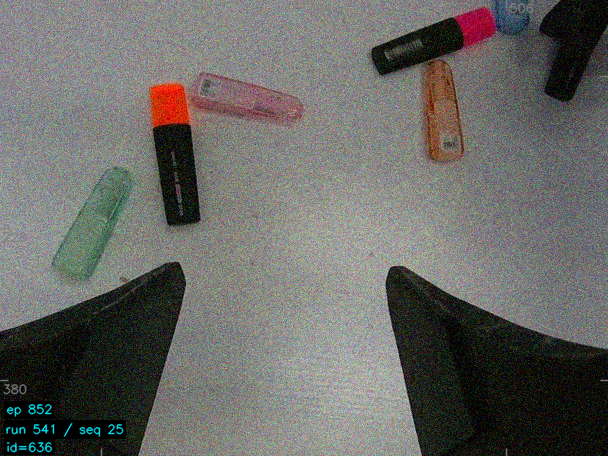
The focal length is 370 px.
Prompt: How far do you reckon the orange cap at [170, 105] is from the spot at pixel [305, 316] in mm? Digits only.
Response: 186

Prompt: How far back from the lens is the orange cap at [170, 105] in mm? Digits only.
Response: 273

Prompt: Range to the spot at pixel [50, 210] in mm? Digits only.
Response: 272

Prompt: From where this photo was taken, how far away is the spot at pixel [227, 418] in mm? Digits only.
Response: 266

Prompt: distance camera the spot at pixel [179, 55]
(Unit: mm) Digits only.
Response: 294

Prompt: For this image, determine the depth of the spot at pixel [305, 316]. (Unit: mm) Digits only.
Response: 280

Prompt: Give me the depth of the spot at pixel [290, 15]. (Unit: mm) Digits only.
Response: 307

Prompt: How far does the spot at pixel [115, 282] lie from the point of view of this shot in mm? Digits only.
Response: 270

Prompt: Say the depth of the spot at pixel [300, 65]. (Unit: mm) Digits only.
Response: 303

